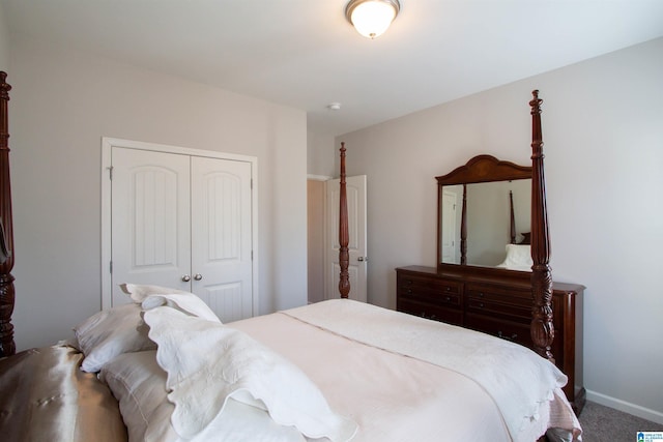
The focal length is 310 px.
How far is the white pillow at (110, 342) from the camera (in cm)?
126.5
